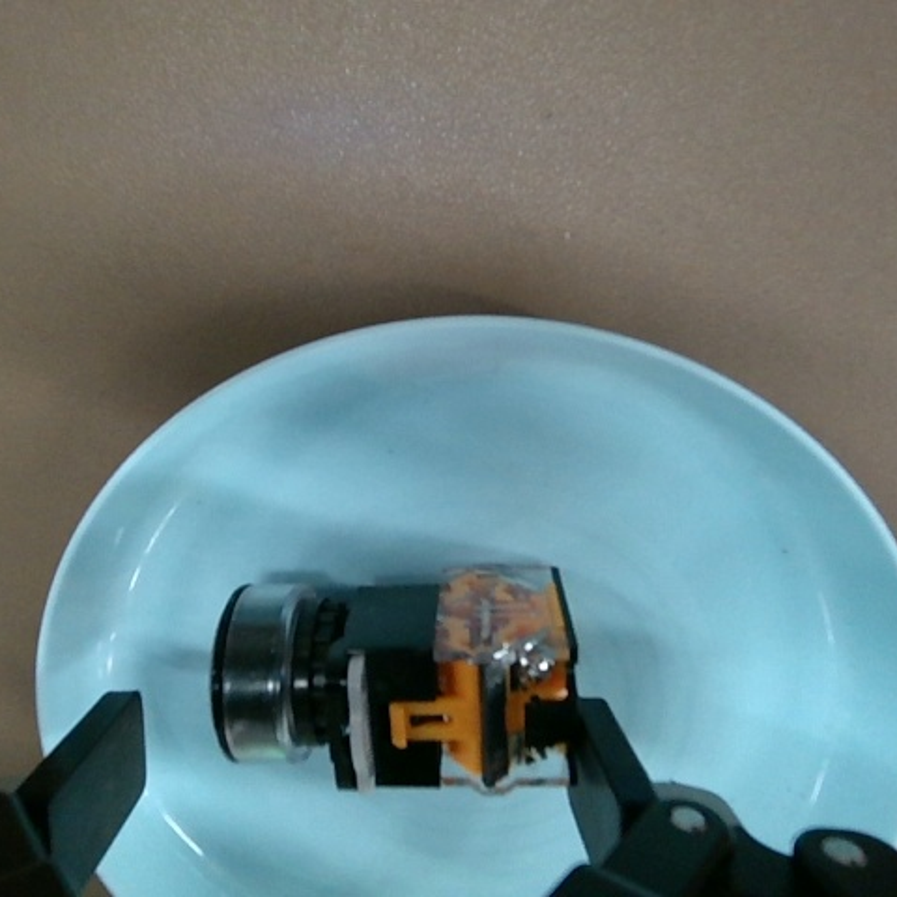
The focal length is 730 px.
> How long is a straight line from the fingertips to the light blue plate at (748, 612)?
Distance is 87mm.
